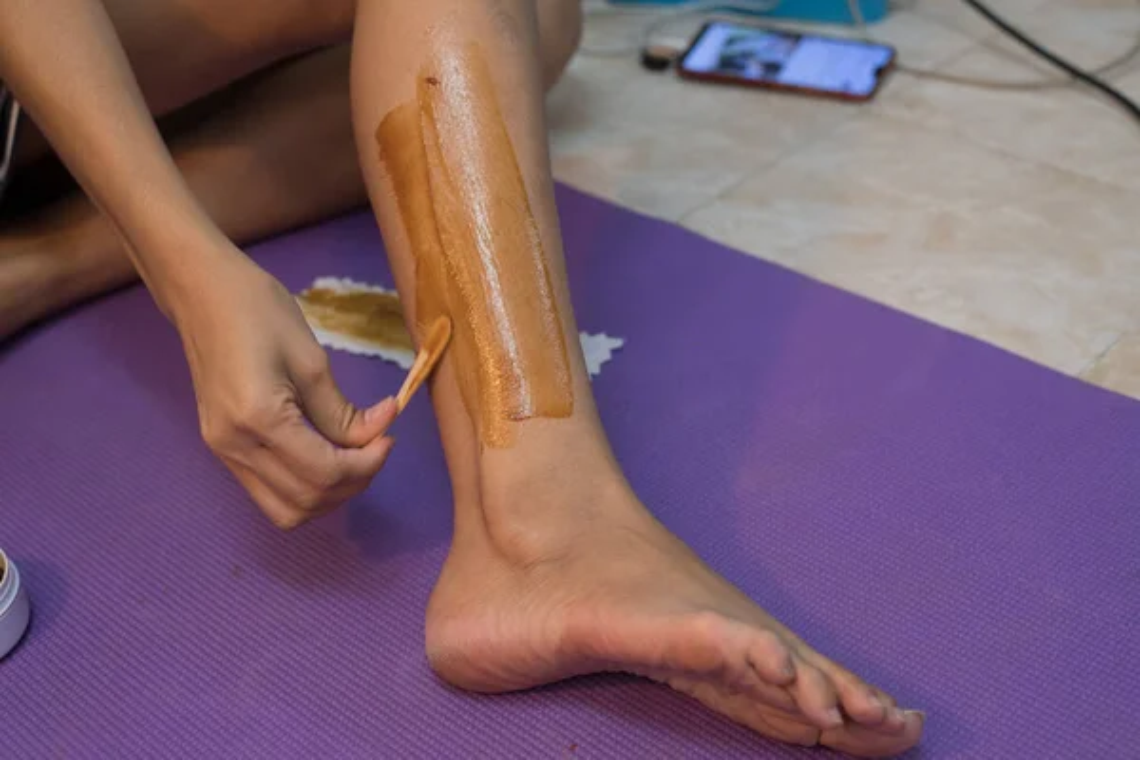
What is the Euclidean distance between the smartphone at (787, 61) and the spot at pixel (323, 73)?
38.8 cm
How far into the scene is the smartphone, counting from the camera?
138.3 cm
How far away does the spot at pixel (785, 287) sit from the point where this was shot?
109.3 cm
